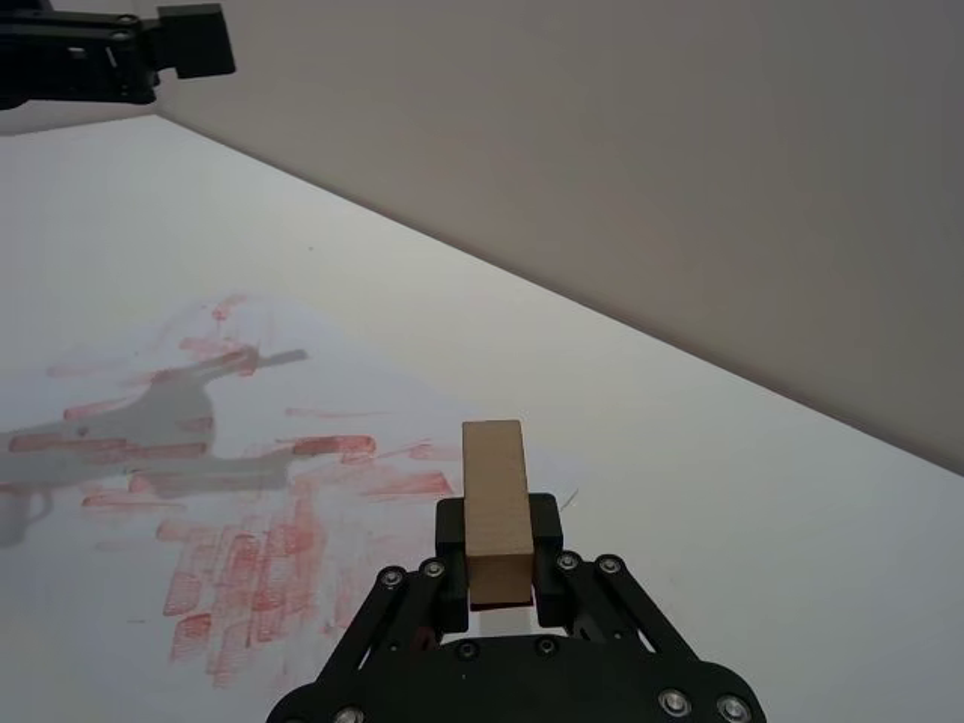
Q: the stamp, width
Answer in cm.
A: Something like 1.8 cm.
